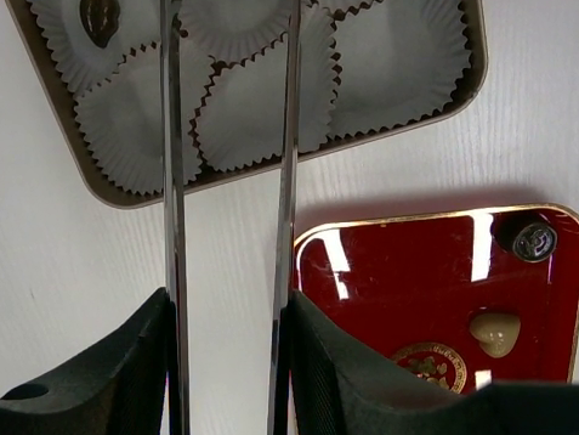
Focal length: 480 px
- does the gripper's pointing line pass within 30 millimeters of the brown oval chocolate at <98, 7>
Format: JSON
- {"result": false}
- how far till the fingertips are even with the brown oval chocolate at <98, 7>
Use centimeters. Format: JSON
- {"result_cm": 15.1}
